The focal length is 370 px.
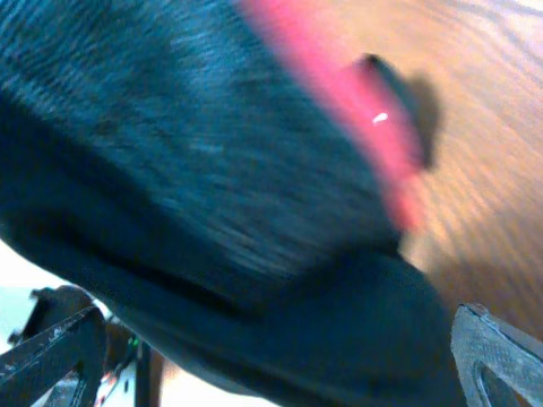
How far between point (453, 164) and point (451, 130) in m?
0.053

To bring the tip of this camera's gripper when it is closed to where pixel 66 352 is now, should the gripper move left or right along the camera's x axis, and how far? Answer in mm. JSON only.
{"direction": "left", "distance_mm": 43}

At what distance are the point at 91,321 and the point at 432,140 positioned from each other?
0.451m

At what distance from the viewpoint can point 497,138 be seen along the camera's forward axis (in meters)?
0.407

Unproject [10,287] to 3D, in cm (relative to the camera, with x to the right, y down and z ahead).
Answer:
(-27.5, 8.9, 38.7)

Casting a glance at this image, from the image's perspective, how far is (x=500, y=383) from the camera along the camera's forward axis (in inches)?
3.09

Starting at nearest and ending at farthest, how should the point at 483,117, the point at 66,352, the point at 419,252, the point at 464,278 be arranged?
the point at 66,352 → the point at 464,278 → the point at 419,252 → the point at 483,117

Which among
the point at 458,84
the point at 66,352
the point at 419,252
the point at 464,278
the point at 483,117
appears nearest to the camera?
the point at 66,352

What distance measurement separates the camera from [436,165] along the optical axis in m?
0.429

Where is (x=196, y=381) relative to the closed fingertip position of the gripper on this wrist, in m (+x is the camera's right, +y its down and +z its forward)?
(-0.091, 0.179, 0.345)

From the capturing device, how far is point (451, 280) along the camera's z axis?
35.2 centimetres

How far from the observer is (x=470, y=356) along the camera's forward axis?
8.3cm

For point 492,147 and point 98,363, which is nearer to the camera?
point 98,363

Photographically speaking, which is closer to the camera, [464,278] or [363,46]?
[464,278]

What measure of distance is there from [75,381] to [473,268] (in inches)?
14.01

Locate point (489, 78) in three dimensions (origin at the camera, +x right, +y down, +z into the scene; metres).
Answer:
(0.276, -0.158, 0.457)

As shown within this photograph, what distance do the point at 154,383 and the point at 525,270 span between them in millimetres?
441

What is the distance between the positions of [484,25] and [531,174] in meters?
0.269

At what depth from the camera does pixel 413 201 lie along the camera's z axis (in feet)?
1.379

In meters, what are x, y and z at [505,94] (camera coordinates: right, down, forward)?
(0.280, -0.131, 0.433)

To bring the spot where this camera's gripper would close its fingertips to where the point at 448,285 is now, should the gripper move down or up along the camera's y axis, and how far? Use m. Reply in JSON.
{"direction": "down", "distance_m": 0.045}

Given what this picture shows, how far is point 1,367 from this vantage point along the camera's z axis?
64mm

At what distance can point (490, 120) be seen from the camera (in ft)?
1.391

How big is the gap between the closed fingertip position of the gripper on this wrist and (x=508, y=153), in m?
0.401

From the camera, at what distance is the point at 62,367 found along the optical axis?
74mm

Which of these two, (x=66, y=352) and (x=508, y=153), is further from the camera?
(x=508, y=153)
